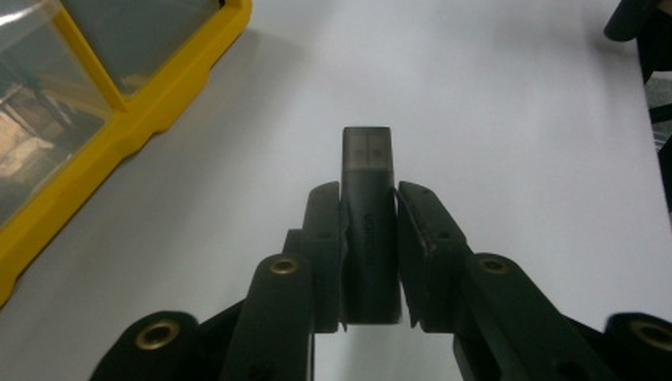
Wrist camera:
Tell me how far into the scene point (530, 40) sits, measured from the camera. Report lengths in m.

About 0.307 m.

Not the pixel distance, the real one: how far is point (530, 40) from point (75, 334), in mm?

About 389 mm.

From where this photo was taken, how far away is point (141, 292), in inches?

About 6.8 in.

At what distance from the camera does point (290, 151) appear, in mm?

About 226 mm.

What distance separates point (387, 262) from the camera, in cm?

About 8.8 cm.

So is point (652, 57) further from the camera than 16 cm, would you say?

Yep.

